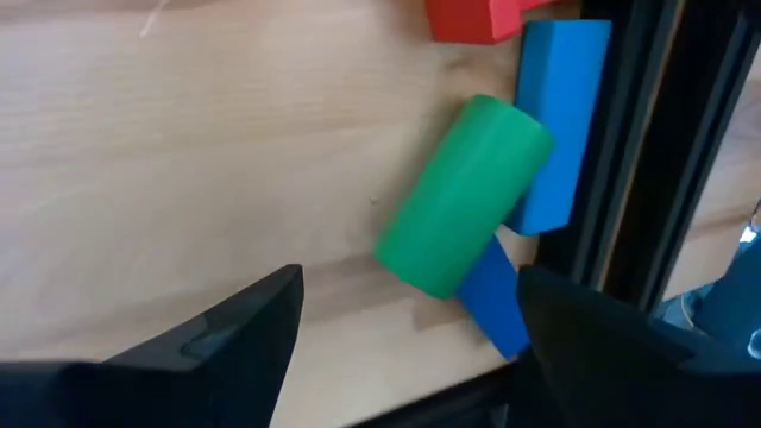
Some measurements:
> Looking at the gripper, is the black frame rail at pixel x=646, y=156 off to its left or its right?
right
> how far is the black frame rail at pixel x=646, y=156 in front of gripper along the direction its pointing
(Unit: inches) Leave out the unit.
3
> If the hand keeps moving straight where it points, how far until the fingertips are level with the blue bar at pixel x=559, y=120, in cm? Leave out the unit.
4
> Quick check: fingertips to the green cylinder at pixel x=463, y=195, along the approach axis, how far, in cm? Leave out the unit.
2
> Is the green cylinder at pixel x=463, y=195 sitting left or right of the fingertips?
right
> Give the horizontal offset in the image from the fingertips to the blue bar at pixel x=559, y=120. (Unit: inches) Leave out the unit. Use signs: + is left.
-2
